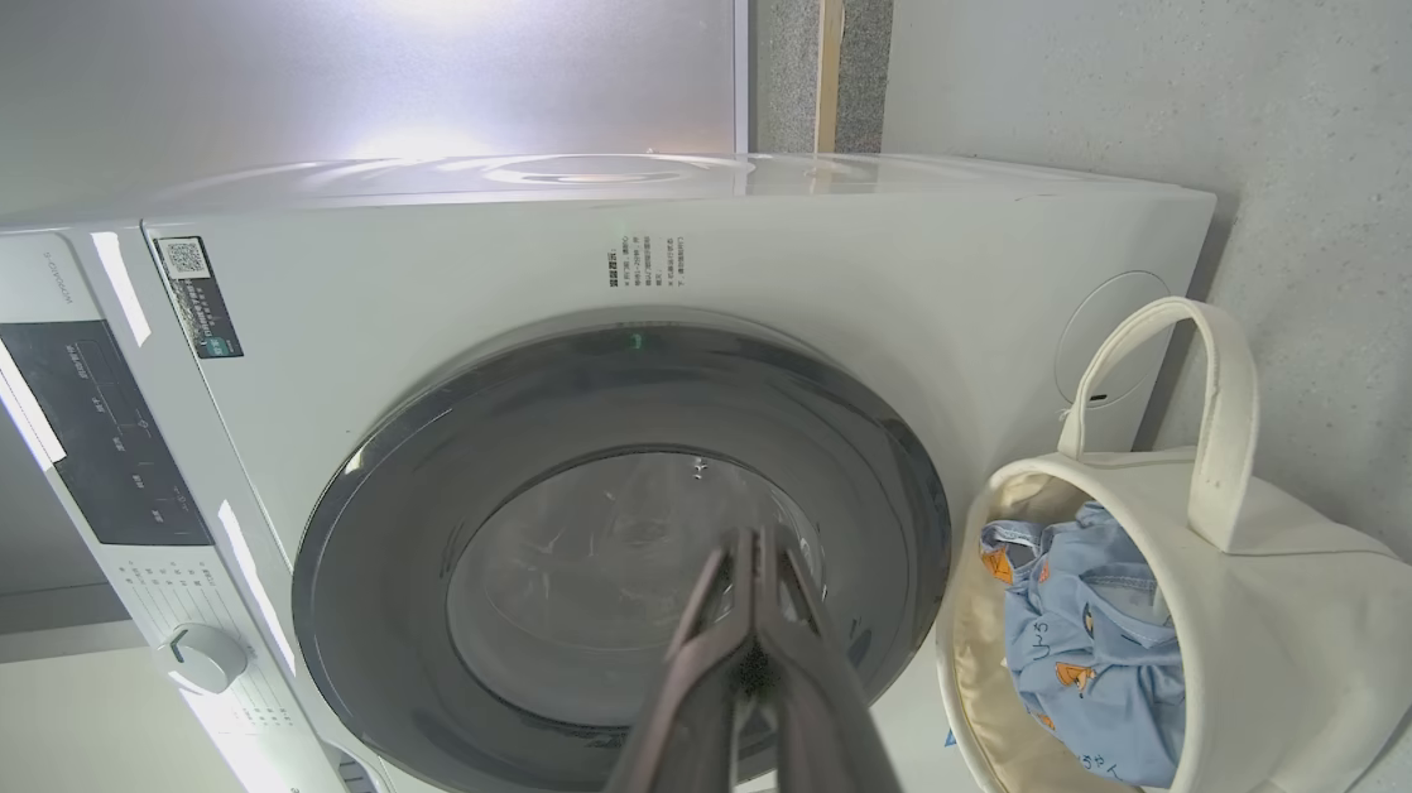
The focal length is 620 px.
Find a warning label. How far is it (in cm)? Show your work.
Position in the image: (651, 256)
Edges: (606, 260), (685, 260)
Span in the image = 685 - 606 = 79 px
Actual span ≈ 4.4 cm
Depth = focal length · actual span / span in the image = 620 · 4.4 / 79 = 34.5 cm
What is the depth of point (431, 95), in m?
0.98
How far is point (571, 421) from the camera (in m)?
0.36
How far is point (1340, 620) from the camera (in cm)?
30.8
